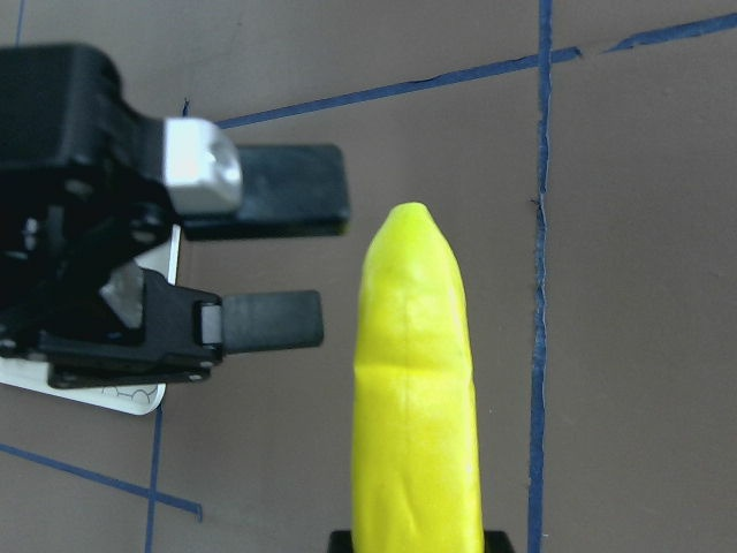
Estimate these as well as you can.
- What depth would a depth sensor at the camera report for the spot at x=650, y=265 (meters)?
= 0.353
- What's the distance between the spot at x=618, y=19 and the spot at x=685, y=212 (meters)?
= 0.149
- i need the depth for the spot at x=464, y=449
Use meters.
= 0.118
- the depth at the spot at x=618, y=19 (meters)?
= 0.379
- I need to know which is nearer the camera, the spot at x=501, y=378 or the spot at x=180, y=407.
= spot at x=501, y=378
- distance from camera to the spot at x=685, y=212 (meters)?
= 0.346
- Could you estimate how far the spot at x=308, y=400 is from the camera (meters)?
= 0.479
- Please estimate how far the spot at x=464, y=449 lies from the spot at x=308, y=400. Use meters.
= 0.376
